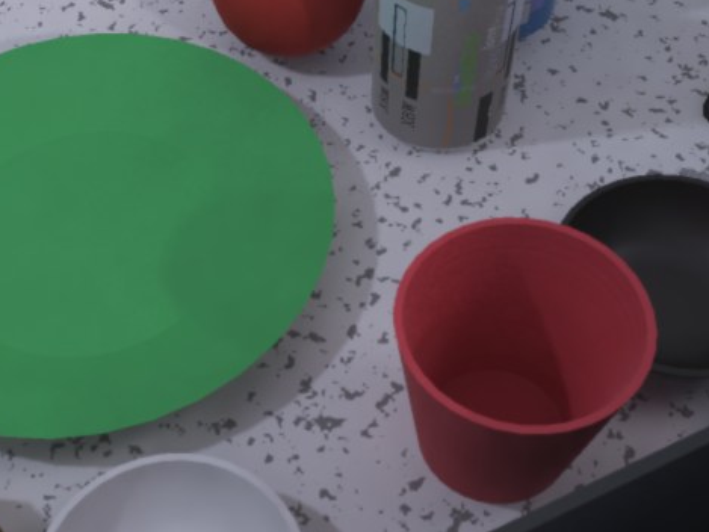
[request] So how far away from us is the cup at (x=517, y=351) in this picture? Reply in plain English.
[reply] I'd estimate 441 mm.
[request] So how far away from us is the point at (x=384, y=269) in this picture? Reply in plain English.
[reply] I'd estimate 488 mm.
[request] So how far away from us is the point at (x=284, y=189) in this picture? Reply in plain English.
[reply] I'd estimate 496 mm.
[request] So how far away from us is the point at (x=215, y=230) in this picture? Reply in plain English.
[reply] I'd estimate 495 mm.
